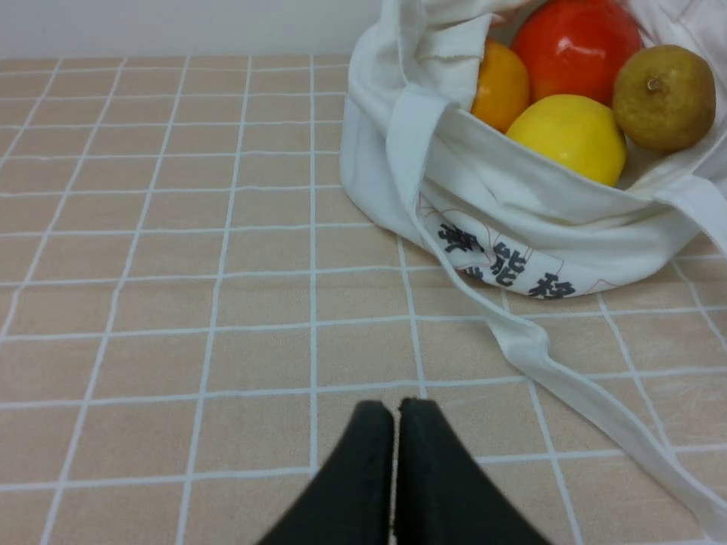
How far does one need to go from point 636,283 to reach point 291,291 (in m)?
0.181

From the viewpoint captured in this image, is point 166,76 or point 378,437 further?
point 166,76

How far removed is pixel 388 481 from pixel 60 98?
491mm

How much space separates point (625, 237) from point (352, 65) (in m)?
0.163

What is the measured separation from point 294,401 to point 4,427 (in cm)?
11.9

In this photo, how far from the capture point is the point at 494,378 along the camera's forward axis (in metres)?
0.309

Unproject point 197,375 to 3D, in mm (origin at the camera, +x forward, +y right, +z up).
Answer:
(311, -75, -46)

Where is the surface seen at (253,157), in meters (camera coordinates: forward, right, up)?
(0.448, -0.072, 0.075)

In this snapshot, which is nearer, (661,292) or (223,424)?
(223,424)

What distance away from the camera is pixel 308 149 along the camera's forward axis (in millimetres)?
455

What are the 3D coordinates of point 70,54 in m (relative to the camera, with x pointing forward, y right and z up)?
(0.551, -0.230, 0.172)

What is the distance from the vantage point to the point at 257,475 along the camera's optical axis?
27.3cm

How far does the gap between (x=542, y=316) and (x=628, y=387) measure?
54 millimetres

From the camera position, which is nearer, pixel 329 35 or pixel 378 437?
pixel 378 437

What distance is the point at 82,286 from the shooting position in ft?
1.161

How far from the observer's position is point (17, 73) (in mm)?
532

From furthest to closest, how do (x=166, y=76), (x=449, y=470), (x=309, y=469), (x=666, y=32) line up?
(x=166, y=76) → (x=666, y=32) → (x=309, y=469) → (x=449, y=470)

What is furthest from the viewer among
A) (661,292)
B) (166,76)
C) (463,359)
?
(166,76)

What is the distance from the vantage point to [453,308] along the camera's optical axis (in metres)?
0.343

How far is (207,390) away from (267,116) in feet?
0.804

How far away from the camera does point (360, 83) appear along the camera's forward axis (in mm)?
352

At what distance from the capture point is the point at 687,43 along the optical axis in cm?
38.7

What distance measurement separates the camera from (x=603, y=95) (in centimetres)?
38.4
